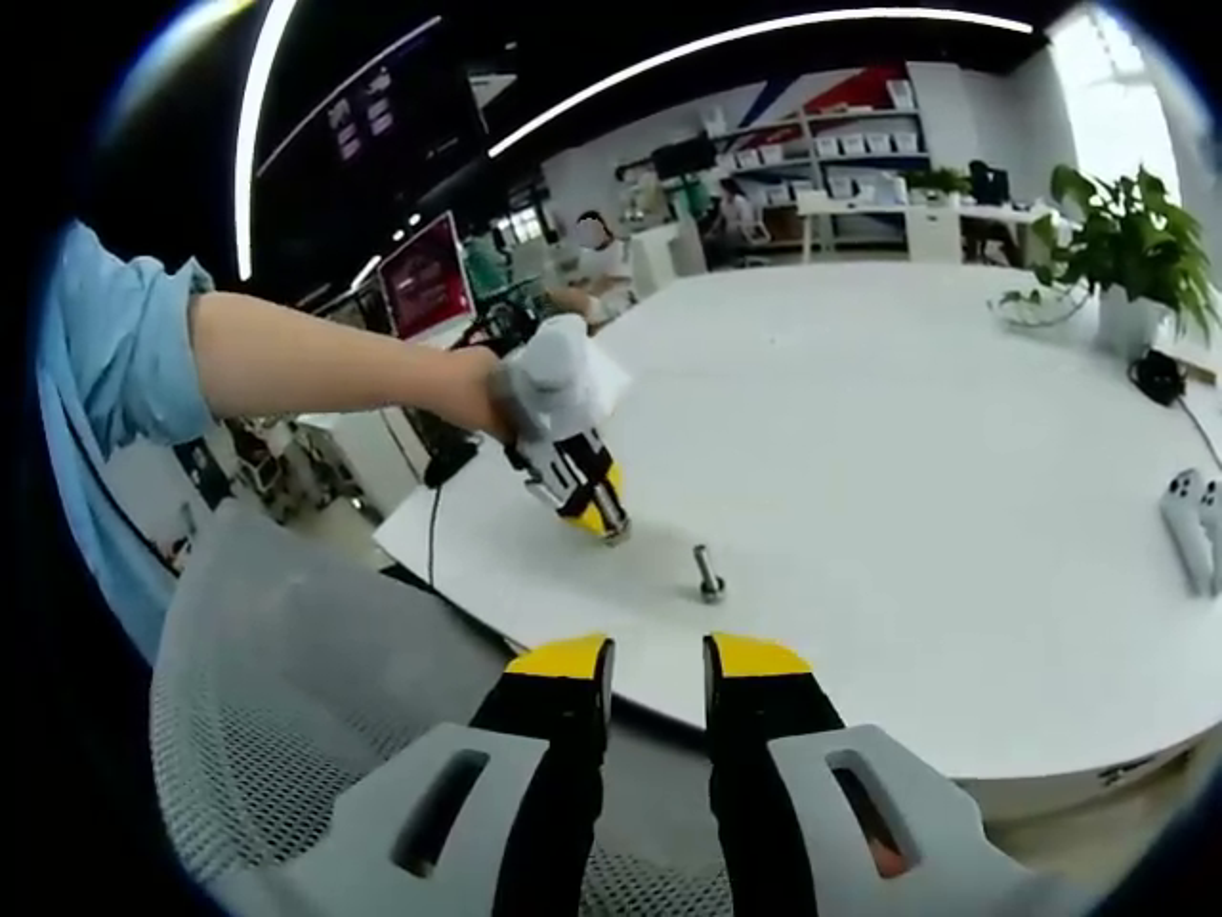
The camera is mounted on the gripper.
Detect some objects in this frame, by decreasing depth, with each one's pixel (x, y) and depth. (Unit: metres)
white desk: [652, 260], 3.503 m
black computer monitor: [690, 157], 3.272 m
white desk: [810, 207], 2.337 m
white desk: [379, 449], 2.085 m
red display board: [424, 283], 0.775 m
metal bolt: [713, 587], 0.297 m

